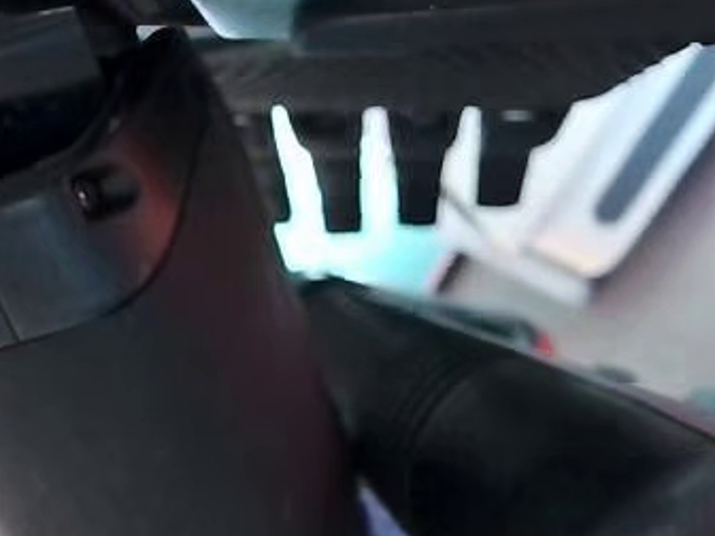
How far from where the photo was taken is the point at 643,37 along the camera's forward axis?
0.201 ft

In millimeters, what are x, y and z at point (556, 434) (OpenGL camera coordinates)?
(20, -17, -66)

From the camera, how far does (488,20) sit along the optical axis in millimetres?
57

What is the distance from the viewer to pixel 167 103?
60 millimetres

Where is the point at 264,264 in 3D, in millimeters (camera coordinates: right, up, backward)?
(-10, 0, -68)

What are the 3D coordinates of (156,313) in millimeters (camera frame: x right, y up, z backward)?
(-19, -4, -59)

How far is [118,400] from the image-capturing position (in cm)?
6.0

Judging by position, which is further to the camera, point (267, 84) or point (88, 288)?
point (267, 84)

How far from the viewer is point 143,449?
0.203ft

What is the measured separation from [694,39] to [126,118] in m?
0.05

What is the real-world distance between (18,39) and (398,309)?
7.9 cm

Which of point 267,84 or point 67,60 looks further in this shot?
point 267,84

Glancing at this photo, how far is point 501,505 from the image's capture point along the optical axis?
0.220 feet

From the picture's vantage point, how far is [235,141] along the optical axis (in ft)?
0.22

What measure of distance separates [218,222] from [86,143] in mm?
14

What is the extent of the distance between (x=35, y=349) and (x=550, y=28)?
0.178ft

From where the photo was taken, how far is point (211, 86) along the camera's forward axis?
0.217ft

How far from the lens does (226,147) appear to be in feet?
0.22

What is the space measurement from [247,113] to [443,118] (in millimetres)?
38
